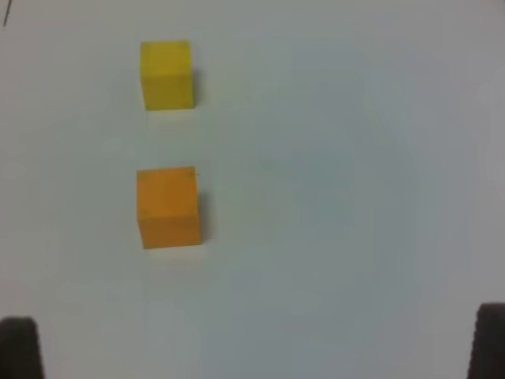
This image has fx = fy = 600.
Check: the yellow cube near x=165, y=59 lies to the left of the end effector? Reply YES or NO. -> YES.
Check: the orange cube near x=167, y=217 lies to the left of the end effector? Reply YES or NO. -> YES.
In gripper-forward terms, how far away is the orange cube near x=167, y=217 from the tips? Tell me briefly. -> 24.8 cm forward.
